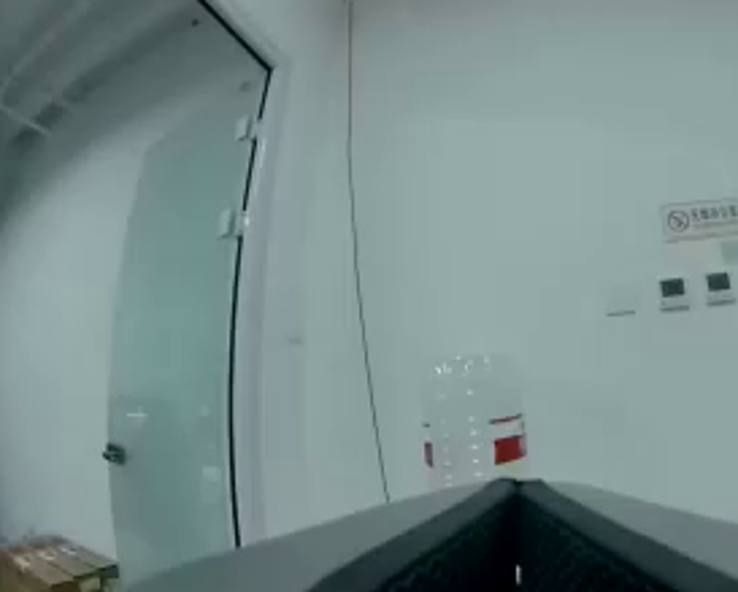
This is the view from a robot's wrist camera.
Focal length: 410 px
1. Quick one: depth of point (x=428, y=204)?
129.5 centimeters
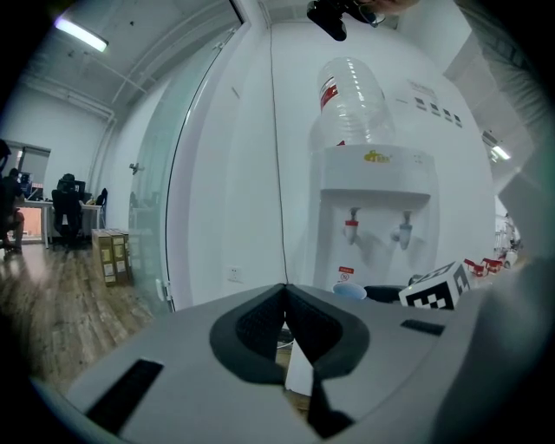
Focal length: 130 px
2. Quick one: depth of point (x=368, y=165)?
22.9 centimeters
